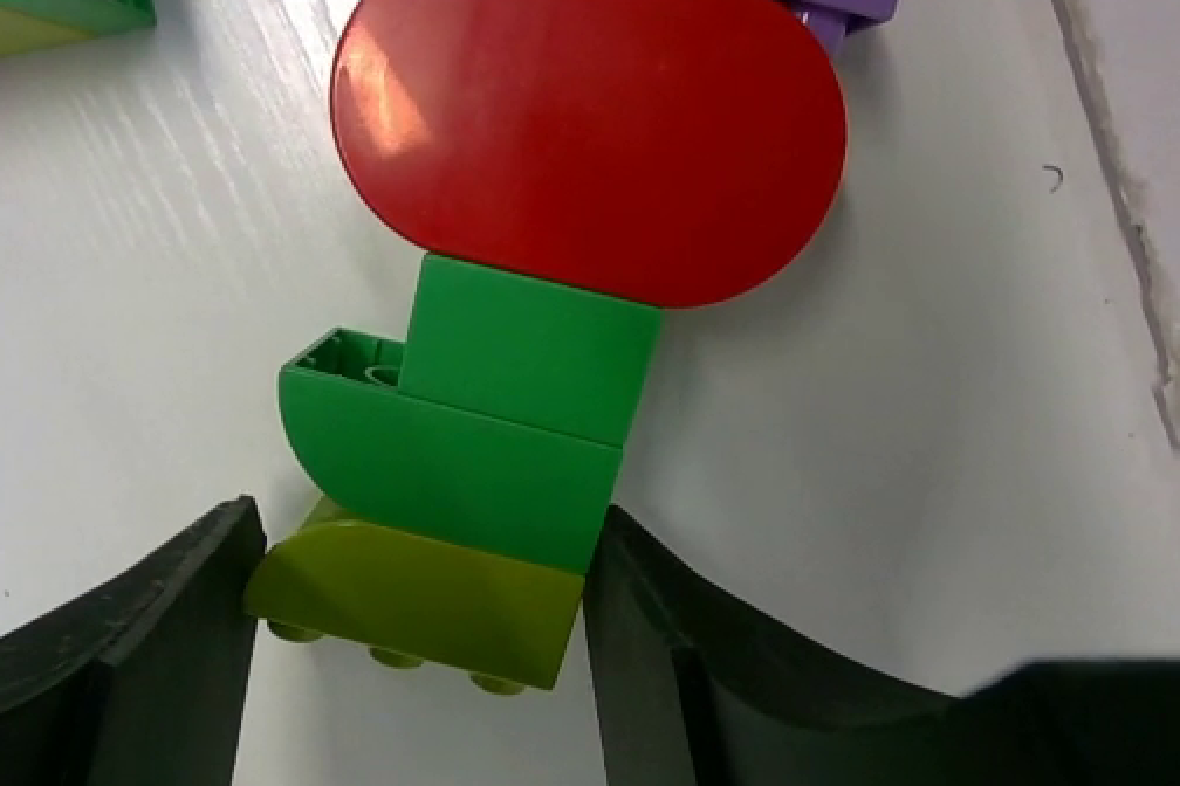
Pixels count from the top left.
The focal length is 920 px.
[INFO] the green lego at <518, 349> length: 3.0 cm
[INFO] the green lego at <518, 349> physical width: 1.8 cm
